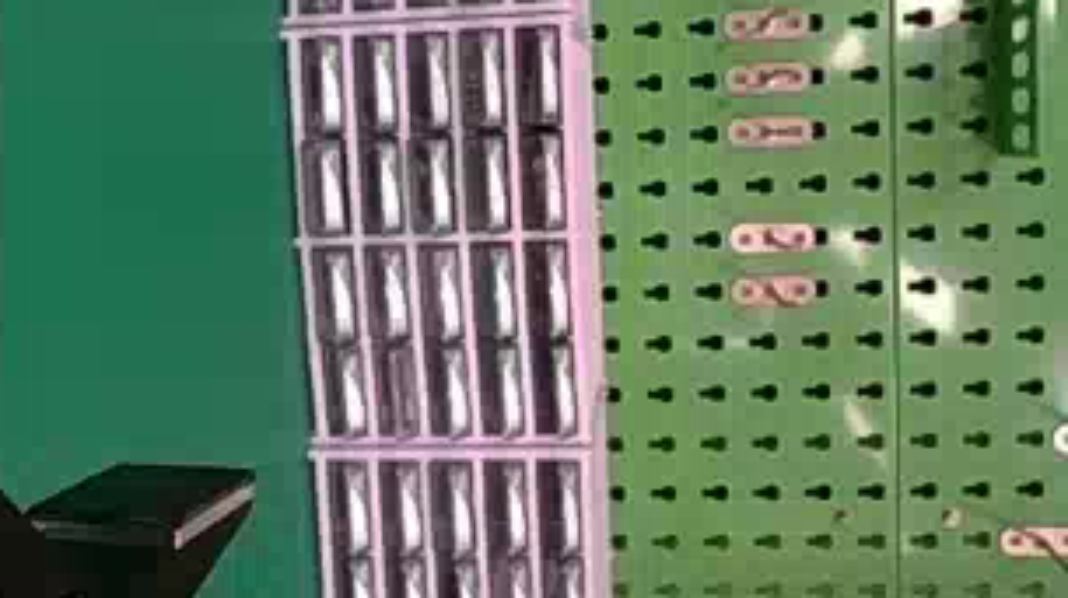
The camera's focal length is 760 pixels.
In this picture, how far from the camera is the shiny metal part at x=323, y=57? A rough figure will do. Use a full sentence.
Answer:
The camera sees the shiny metal part at x=323, y=57 at a depth of 23 inches.
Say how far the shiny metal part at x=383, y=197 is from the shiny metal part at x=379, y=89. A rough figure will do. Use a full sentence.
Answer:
Going straight from the shiny metal part at x=383, y=197 to the shiny metal part at x=379, y=89 covers 3 inches.
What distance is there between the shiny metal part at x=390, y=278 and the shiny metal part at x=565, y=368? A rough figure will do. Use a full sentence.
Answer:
Between the shiny metal part at x=390, y=278 and the shiny metal part at x=565, y=368, the distance is 6 inches.
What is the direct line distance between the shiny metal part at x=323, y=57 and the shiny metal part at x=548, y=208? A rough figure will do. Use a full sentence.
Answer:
From the shiny metal part at x=323, y=57 to the shiny metal part at x=548, y=208 it is 8 inches.
